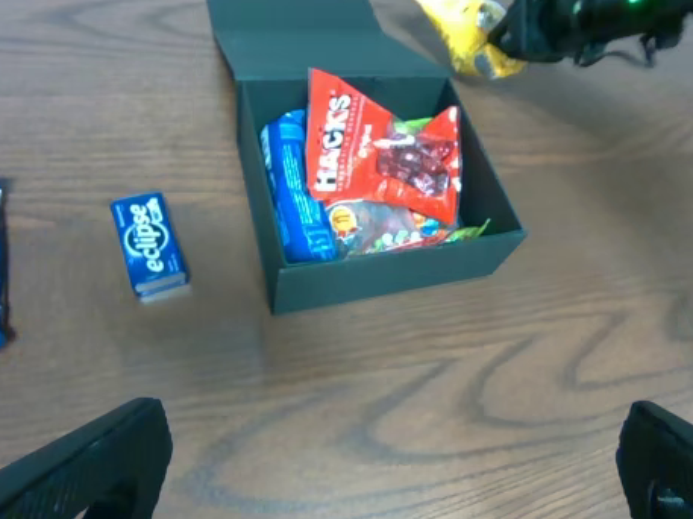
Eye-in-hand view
From the camera's view, the hand is located, with respect to the blue Eclipse gum pack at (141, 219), on the right.
The side of the image the blue packet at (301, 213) must move toward to reach the blue Eclipse gum pack is the left.
